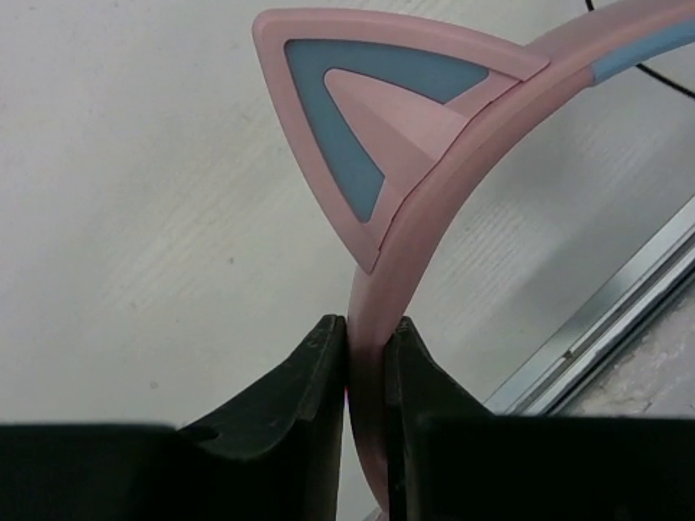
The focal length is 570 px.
(1) Distance of the pink headband at (x=418, y=224) from the lens (mm)? Leave out the unit.
Solution: 119
(2) Identify whichever of the cat ear at (x=368, y=113) and point (x=482, y=185) lies farther from the camera.
Solution: point (x=482, y=185)
(3) Could you estimate how far point (x=228, y=2) is from the camera (mm)? Leave out the unit.
Solution: 298
(4) In this picture, how far from the camera is point (x=576, y=80) (mm)? Leave out the unit.
Solution: 101
